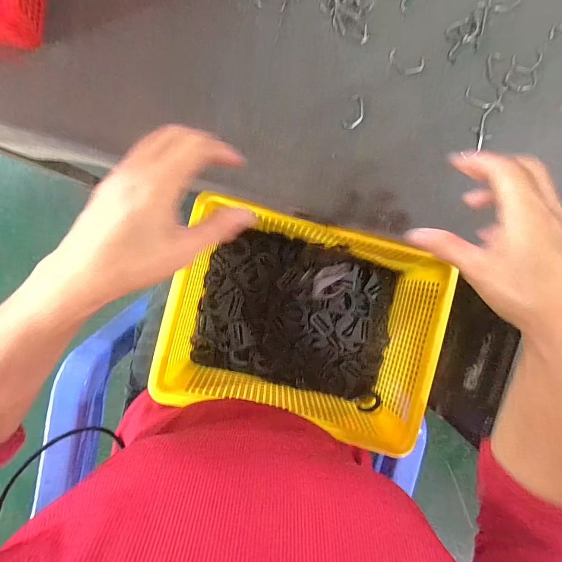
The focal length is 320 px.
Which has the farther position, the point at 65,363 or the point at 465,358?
the point at 465,358

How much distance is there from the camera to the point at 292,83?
0.996ft

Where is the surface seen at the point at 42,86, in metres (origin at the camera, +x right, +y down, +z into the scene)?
(-0.206, -0.168, 0.277)

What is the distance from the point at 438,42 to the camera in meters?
0.313

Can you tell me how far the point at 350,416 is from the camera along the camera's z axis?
39.5cm

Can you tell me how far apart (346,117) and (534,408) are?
0.934ft

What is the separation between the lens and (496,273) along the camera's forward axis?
0.684 feet

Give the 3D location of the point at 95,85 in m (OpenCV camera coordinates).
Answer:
(-0.165, -0.174, 0.286)

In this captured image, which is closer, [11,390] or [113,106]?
[11,390]

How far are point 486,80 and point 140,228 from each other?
0.359 meters

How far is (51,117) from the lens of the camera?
0.952 ft

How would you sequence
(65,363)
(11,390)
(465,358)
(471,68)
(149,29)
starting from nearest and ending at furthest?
(11,390), (149,29), (471,68), (65,363), (465,358)

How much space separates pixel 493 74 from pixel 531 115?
0.059 meters

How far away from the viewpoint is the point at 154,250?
0.642 ft

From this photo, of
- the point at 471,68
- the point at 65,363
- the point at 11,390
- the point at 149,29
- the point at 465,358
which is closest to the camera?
the point at 11,390

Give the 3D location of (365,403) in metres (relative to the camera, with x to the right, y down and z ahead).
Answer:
(0.115, 0.167, 0.437)

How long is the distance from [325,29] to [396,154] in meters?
0.133

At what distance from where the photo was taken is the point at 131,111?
0.971 feet

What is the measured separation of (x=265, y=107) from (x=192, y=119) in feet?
0.228

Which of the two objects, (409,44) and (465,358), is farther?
(465,358)

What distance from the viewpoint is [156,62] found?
29.1 cm

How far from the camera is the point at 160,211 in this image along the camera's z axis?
0.642 ft

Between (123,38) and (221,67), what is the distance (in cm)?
8.6
